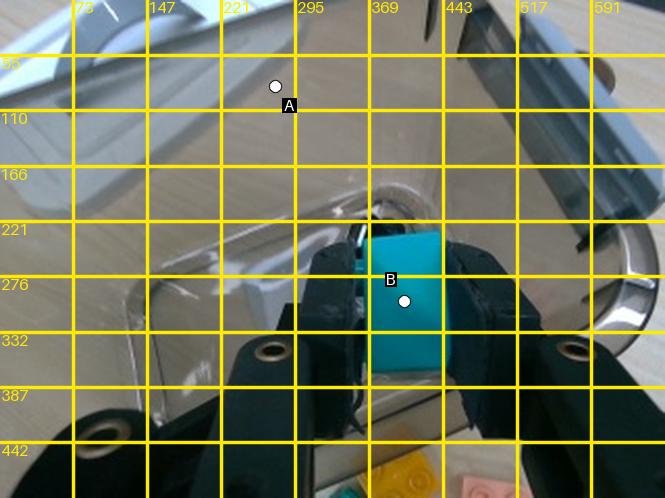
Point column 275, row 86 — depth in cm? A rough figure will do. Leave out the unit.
21
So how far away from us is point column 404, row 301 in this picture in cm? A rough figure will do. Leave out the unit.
10
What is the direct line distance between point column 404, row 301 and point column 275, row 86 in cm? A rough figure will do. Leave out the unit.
14
